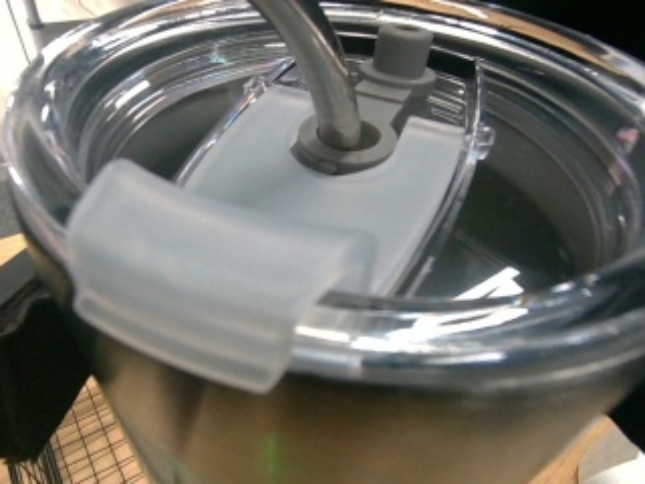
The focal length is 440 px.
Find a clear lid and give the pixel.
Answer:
(430,182)

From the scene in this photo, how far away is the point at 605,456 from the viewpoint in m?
0.294

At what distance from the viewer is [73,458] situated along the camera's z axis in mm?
258

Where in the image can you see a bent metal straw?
[311, 61]

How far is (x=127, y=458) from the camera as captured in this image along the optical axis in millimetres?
262

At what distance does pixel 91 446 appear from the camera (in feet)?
0.869
